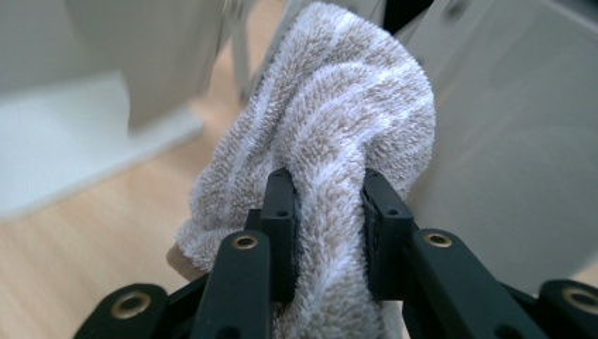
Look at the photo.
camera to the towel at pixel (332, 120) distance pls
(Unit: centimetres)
About 9.0 cm

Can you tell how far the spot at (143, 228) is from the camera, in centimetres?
About 18.3 cm

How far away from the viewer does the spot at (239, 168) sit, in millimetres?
About 100 mm

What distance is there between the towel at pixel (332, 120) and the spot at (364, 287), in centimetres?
About 4.6 cm

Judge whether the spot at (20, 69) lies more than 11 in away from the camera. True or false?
False

